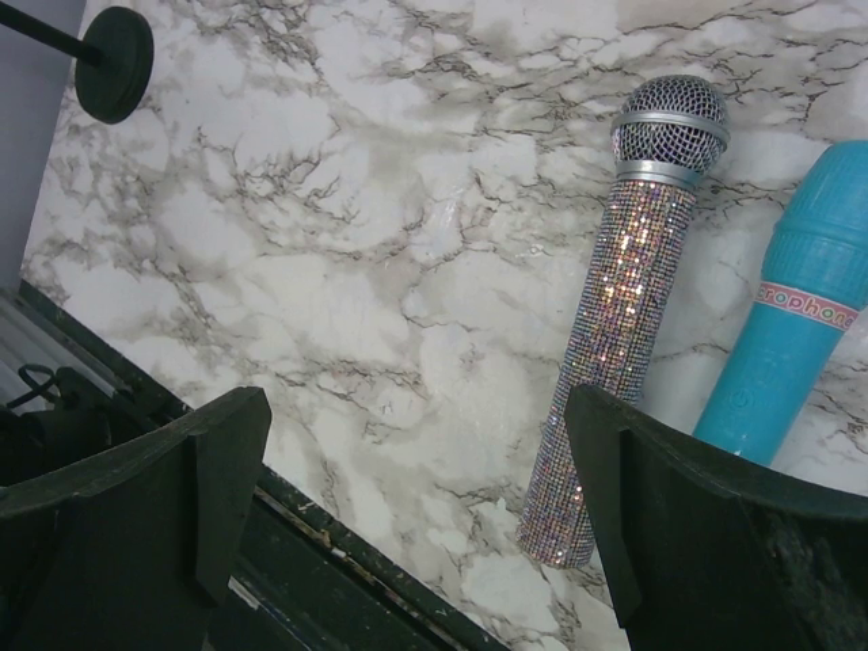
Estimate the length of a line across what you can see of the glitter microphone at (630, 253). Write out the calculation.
True size ≈ 22.9 cm
Endpoints: (530, 555), (689, 76)
Size in the image = √((689 − 530)² + (555 − 76)²) = 505 px
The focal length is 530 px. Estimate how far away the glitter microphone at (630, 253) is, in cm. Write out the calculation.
Distance from the camera = focal length × true size ÷ size in the image = 530 × 22.9 ÷ 505 = 24.0 cm
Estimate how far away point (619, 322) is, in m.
0.238
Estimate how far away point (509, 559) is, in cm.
30.2
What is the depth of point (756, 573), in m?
0.062
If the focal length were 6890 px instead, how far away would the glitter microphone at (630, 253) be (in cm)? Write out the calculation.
Distance from the camera = focal length × true size ÷ size in the image = 6890 × 22.9 ÷ 505 = 312.4 cm
